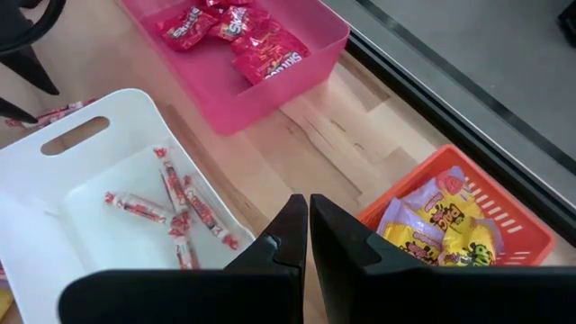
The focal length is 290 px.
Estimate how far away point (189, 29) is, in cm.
38.0
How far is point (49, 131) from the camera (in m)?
0.235
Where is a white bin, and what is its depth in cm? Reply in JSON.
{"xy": [70, 238], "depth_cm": 26.6}
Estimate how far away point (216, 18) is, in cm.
38.1
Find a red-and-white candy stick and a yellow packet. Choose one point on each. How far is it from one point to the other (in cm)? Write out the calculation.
Red-and-white candy stick: at (211, 220), depth ~ 26.9 cm
Yellow packet: at (415, 242), depth ~ 24.2 cm
Gap across the image ~ 17.7 cm
Depth gap = 26.9 - 24.2 = 2.7 cm
Total distance = sqrt(gap across the image**2 + depth gap**2) = sqrt(17.7**2 + 2.7**2) = 17.9 cm
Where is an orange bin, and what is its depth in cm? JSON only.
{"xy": [526, 235], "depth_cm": 24.3}
